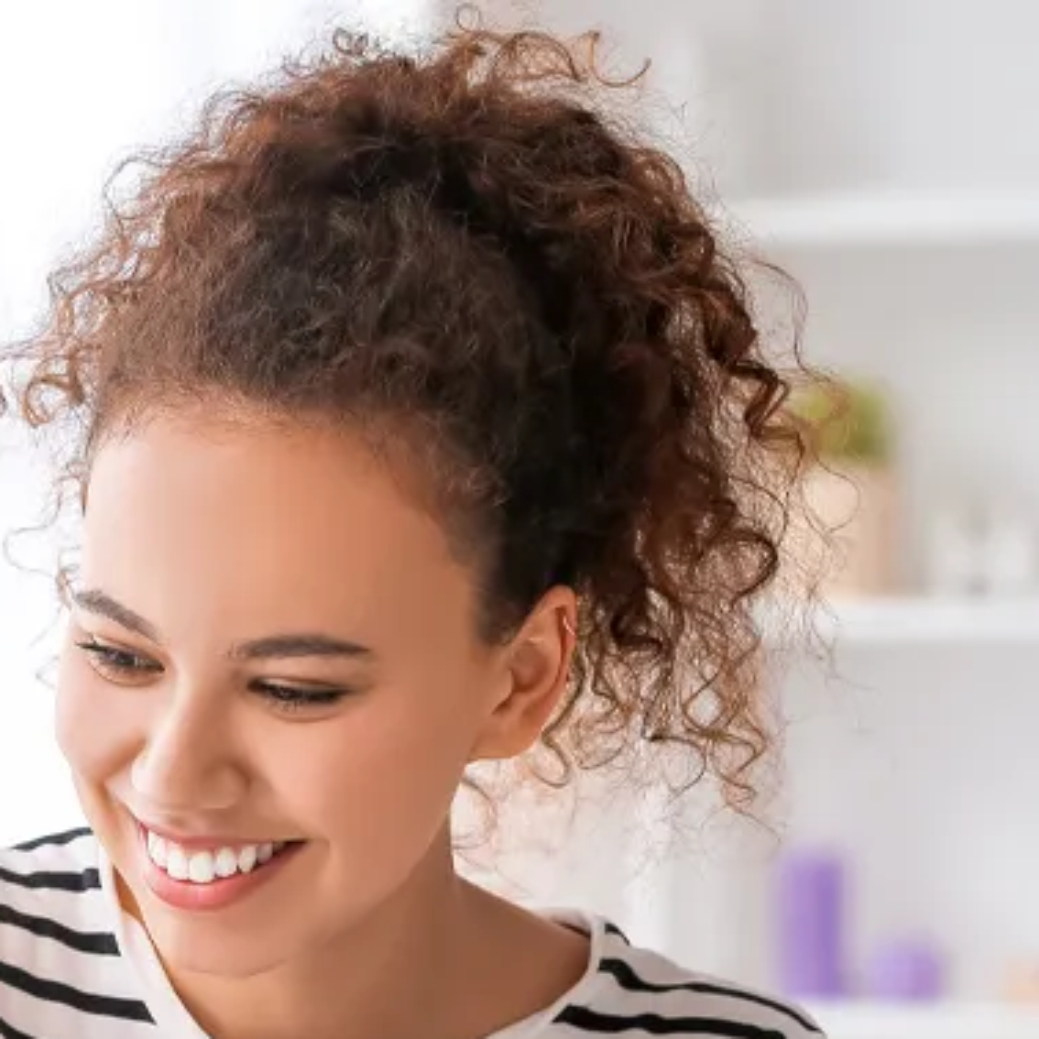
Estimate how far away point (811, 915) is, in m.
4.019
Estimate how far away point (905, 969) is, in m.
3.991
